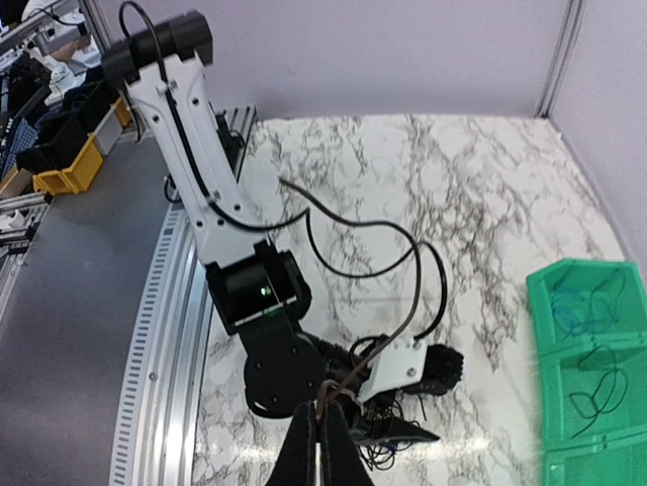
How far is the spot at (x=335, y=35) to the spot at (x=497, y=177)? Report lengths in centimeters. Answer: 43.0 centimeters.
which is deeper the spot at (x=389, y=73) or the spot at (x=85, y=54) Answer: The spot at (x=85, y=54).
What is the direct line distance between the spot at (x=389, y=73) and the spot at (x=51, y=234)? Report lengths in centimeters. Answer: 83.0 centimeters.
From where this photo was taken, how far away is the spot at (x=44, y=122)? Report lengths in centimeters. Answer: 64.1 centimeters.
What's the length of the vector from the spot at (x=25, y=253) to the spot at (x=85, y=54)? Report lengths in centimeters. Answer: 82.1 centimeters.
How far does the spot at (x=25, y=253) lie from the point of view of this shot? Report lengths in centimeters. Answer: 59.4 centimeters.
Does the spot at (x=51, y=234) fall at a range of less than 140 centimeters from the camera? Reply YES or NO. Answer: YES.
